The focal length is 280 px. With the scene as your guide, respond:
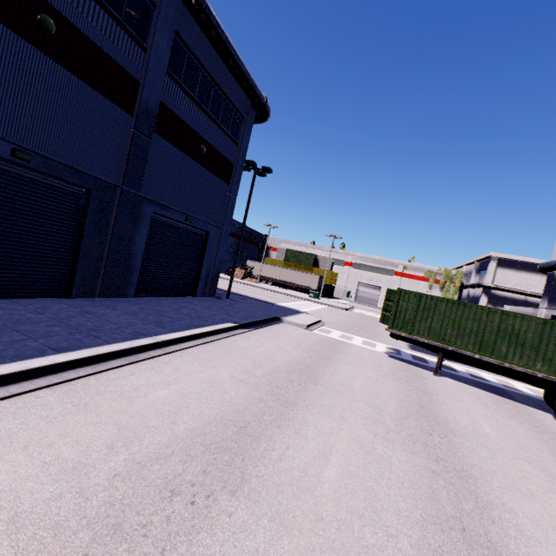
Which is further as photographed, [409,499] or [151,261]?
[151,261]

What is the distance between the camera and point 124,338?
26.3 ft

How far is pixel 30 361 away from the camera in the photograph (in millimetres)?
5531

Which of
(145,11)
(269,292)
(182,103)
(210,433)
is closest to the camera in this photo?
(210,433)

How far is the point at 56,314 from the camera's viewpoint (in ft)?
28.5

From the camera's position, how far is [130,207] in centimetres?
1248

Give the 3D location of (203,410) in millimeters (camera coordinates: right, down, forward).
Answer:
(-1530, 2729, 5727)

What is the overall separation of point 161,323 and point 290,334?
6.86 meters

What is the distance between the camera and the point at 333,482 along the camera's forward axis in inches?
177

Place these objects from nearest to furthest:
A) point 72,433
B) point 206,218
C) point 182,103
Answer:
1. point 72,433
2. point 182,103
3. point 206,218

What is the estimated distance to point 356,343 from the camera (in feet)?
53.4

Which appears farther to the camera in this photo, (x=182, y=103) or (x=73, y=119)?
(x=182, y=103)

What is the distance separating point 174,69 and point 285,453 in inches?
648

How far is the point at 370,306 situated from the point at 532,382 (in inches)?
1960

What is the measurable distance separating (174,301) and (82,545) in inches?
504

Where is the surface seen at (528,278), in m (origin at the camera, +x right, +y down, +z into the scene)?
(47.64, 0.08, 52.84)

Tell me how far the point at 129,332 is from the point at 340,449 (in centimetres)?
683

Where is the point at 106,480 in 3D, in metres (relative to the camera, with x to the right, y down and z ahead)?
(-2.22, 2.63, 3.60)

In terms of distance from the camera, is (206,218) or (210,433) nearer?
(210,433)

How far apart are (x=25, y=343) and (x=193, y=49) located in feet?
49.8

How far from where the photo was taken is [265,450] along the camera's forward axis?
4.91 metres

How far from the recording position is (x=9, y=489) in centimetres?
321

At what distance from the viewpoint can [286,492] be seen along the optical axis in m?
4.09
